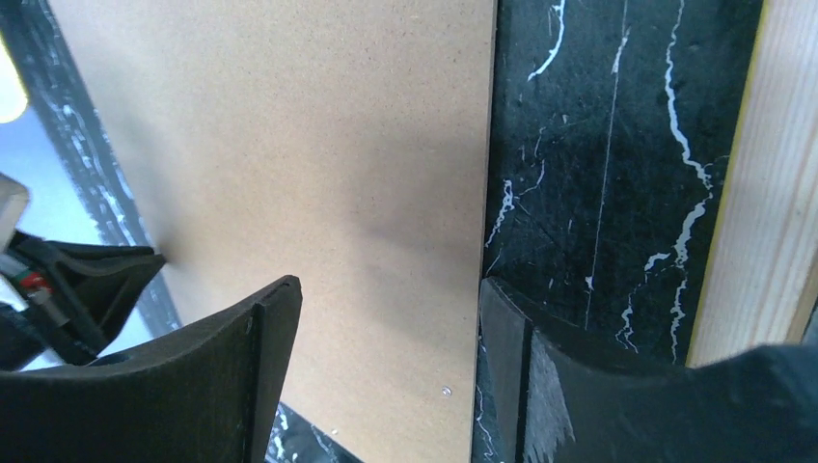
The TCP must translate sideways to align with the brown backing board at (x=293, y=111), by 1.5 in left.
Measured along the approach axis, the fingertips are short of the brown backing board at (x=293, y=111) by 2.6 in.
